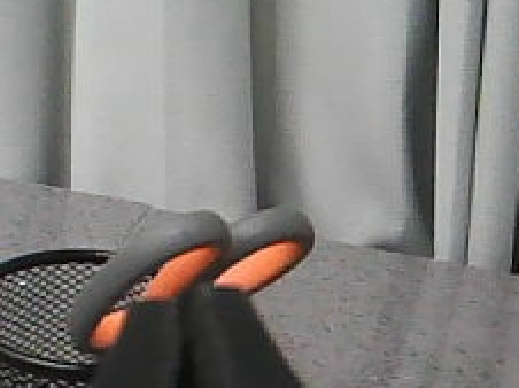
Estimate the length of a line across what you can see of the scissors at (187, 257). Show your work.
Real size ≈ 7.9 cm
Edge pixels: (74, 301), (304, 213)
Apparent size = √((304 − 74)² + (301 − 213)²) = 246 px
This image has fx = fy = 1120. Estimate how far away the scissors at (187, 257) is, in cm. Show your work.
Distance from the camera = focal length × real size / apparent size = 1120 × 7.9 / 246 = 36.0 cm
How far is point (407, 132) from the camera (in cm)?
73.2
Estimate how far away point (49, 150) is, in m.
0.78
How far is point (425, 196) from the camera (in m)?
0.74
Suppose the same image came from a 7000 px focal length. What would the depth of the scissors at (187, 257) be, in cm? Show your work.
Distance from the camera = focal length × real size / apparent size = 7000 × 7.9 / 246 = 224.8 cm
